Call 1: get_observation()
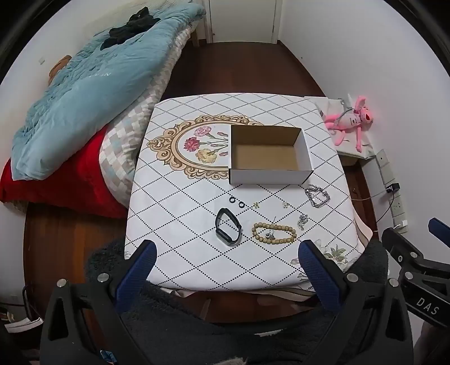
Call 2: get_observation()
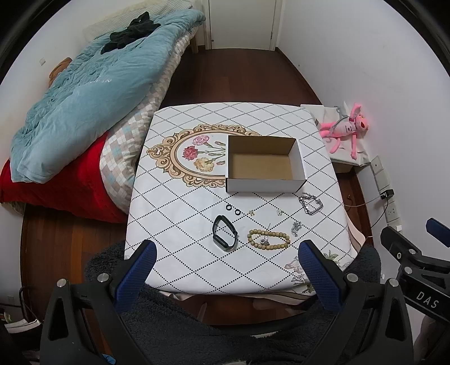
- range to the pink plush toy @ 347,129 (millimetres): 743
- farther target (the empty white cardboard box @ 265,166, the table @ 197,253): empty white cardboard box
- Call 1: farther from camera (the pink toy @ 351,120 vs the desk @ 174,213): pink toy
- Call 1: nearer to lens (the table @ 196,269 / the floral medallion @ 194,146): table
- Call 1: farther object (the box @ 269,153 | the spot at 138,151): spot at 138,151
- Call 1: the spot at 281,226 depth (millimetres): 349
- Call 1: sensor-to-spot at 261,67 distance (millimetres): 1327
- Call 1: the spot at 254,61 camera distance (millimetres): 1380
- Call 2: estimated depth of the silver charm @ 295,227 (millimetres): 375
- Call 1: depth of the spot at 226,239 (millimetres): 337
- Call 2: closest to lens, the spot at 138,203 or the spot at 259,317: spot at 138,203
